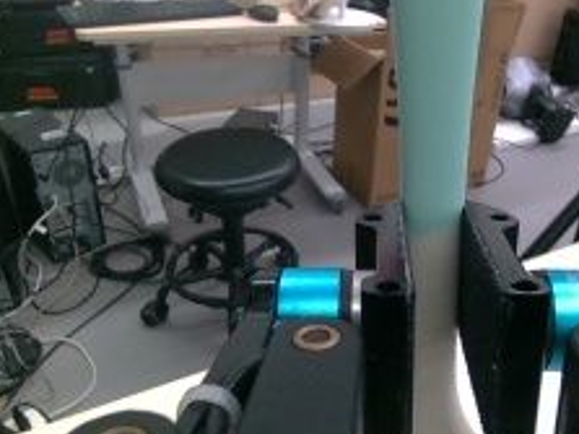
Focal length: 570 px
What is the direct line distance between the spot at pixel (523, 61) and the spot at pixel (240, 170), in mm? 1954 millimetres or so.
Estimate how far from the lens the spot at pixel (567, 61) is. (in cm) Somewhere near 300.8 centimetres.
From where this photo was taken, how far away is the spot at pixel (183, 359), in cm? That's 137.7 centimetres.
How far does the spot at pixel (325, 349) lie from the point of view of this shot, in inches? I'd say 2.7 inches.
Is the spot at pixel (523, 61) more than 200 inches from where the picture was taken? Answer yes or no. No.
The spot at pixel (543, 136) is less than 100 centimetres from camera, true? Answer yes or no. No.
